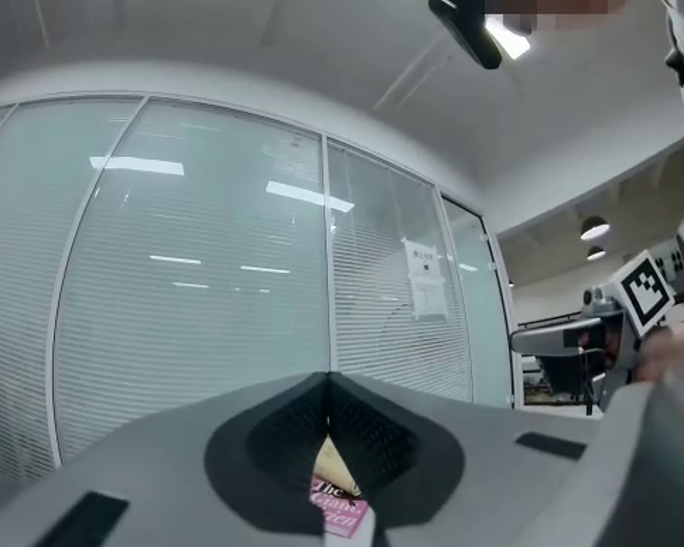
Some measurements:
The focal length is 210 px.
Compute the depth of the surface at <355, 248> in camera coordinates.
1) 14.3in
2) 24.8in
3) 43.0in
3
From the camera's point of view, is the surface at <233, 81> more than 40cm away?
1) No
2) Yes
2
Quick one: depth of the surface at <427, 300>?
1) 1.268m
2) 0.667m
1
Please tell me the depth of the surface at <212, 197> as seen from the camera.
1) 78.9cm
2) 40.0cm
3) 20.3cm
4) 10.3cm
1
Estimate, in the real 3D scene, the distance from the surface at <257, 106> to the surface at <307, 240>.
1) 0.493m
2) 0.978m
2
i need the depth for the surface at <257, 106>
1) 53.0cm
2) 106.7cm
2
